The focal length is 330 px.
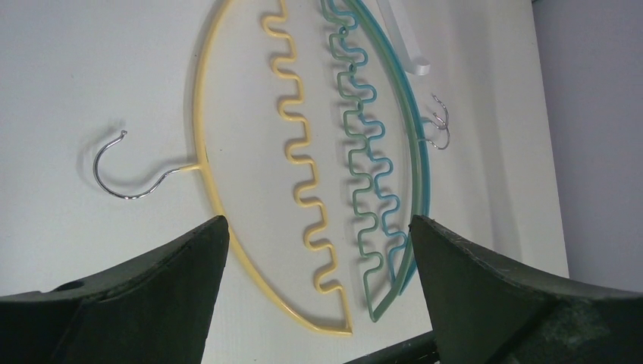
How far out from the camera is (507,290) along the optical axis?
0.237 ft

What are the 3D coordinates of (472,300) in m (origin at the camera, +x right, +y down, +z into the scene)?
(0.041, 0.032, 0.090)

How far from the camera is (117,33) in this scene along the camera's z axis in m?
0.269

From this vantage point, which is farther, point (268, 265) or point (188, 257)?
point (268, 265)

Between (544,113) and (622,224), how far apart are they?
0.913 feet

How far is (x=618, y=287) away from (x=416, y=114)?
0.619 m

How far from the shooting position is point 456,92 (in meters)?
0.540

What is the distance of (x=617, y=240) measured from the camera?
2.229ft

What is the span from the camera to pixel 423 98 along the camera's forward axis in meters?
0.487

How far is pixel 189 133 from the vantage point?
0.292 m

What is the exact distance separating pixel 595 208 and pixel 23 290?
93.9 centimetres

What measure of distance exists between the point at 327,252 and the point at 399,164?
163mm

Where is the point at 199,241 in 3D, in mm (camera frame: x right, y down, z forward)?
(-43, 20, 113)

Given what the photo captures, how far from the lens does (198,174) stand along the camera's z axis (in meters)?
0.293

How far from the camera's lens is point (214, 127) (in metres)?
0.306

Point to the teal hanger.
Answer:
(414, 145)

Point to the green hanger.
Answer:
(364, 174)

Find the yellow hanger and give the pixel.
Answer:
(199, 98)

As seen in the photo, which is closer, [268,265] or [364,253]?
[268,265]

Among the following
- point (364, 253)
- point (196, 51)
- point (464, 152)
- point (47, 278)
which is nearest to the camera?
point (47, 278)
